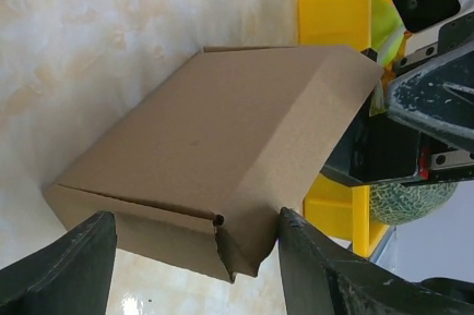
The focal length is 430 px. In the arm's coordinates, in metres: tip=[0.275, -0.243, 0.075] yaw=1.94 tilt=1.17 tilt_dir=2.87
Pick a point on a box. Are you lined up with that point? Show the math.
Box: at (220, 144)
Going straight down, the gripper lands at: (193, 221)
Error right in the picture ≈ 0.015 m
Error up in the picture ≈ 0.027 m
Picture right, in the arm's axes = (cos(yaw), sin(yaw)) = (cos(1.94), sin(1.94)) = (-0.361, 0.933)
Picture up, in the arm's axes = (-sin(yaw), cos(yaw)) = (-0.933, -0.361)
Move = error right · picture right + error up · picture up = 0.015 · (-0.361, 0.933) + 0.027 · (-0.933, -0.361) = (-0.031, 0.004) m
Goal = tip + move = (0.275, -0.243) + (-0.031, 0.004) = (0.244, -0.239) m
Length of the move = √((-0.031)² + 0.004²) = 0.031 m
Lined up (within 0.02 m)? 0.031 ≥ 0.02, so no
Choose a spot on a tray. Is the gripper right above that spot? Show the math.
Tray: at (334, 14)
Going straight down, the gripper lands at: (193, 221)
Error right in the picture ≈ 0.231 m
Error up in the picture ≈ 0.135 m
Picture right, in the arm's axes = (cos(yaw), sin(yaw)) = (cos(1.94), sin(1.94)) = (-0.361, 0.933)
Picture up, in the arm's axes = (-sin(yaw), cos(yaw)) = (-0.933, -0.361)
Move = error right · picture right + error up · picture up = 0.231 · (-0.361, 0.933) + 0.135 · (-0.933, -0.361) = (-0.209, 0.167) m
Goal = tip + move = (0.275, -0.243) + (-0.209, 0.167) = (0.066, -0.076) m
Length of the move = √((-0.209)² + 0.167²) = 0.268 m
Lined up (within 0.02 m)? 0.268 ≥ 0.02, so no
